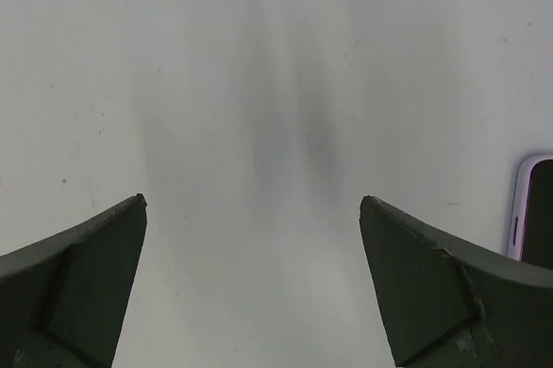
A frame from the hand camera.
**Question:** Is the gripper to the left of the phone seen at (x=530, y=233) in the image? (yes/no)
**Answer:** yes

**Question:** From the fingertips, how far forward (along the gripper axis) is the phone seen at (x=530, y=233)? In mm, please. Digits only.
**Answer:** 35

